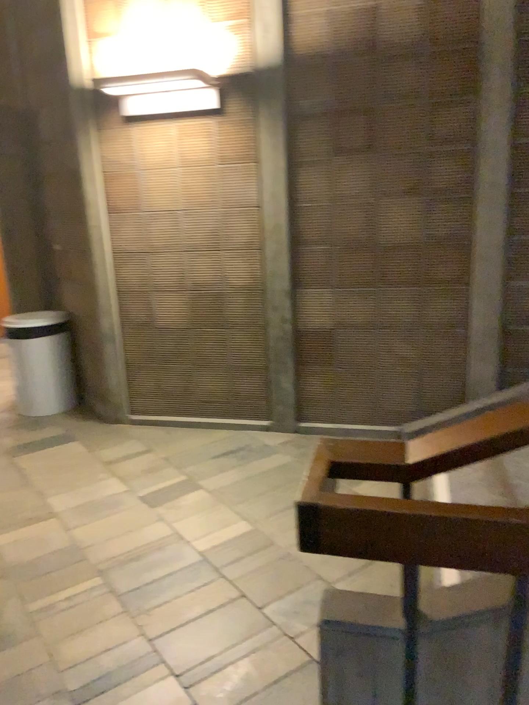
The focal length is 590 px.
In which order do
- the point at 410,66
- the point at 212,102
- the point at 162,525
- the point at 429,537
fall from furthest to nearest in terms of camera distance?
the point at 212,102 > the point at 410,66 > the point at 162,525 > the point at 429,537

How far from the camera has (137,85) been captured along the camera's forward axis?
3422 millimetres

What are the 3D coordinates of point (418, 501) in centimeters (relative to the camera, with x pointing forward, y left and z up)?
(113, -30, -30)

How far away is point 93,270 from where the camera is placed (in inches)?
157

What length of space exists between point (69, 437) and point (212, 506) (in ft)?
4.79

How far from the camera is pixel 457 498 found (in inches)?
109

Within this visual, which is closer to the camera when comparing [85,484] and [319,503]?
[319,503]

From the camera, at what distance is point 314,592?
230 centimetres

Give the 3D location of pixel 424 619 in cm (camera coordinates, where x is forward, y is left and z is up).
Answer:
(141, -39, -66)

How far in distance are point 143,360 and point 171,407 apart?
0.37 meters

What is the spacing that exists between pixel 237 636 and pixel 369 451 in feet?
3.73

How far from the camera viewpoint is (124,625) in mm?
2156

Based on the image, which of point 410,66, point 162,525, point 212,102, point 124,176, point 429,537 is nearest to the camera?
point 429,537

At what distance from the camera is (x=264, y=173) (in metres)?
3.47

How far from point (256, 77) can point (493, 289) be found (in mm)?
1803

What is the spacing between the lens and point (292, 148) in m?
3.42

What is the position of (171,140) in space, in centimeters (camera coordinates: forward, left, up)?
(356, 56, 124)

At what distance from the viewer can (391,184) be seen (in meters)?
3.32

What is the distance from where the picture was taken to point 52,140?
13.9 feet

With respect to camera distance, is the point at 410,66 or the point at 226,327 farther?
the point at 226,327

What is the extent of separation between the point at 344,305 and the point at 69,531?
1970 mm

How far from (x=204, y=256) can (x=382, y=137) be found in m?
1.28

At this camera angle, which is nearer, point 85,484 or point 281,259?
point 85,484
